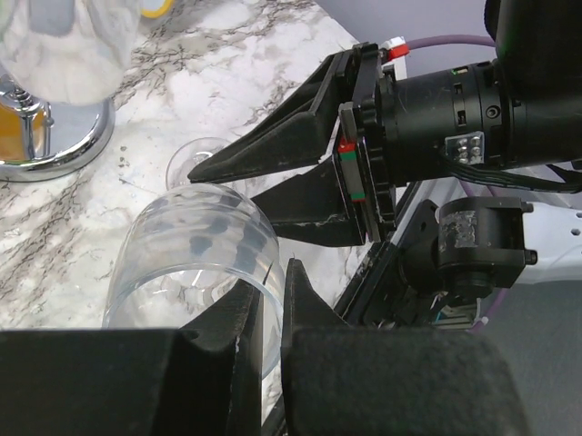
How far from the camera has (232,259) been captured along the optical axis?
12.6cm

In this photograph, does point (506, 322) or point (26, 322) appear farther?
point (506, 322)

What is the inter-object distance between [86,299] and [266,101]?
294 millimetres

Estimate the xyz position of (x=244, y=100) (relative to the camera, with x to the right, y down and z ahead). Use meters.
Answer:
(-0.060, -0.147, 0.428)

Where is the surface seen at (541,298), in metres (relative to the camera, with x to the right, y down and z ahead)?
(0.350, 0.107, 0.498)

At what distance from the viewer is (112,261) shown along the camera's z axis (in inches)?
12.65

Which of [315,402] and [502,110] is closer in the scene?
[315,402]

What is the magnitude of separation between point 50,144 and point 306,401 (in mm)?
369

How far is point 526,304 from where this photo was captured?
0.485 metres

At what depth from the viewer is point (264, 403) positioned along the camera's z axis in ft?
0.331

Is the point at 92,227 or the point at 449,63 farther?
the point at 449,63

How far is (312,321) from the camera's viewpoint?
0.084 m

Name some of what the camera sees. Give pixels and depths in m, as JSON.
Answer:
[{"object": "bowl", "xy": [195, 245], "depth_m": 0.129}]

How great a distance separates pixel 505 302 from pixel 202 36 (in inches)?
20.52

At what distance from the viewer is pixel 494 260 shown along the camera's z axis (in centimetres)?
29.6

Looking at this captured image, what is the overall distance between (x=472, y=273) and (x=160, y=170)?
0.315 m

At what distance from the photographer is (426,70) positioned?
56.2 cm

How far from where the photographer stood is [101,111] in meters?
0.343
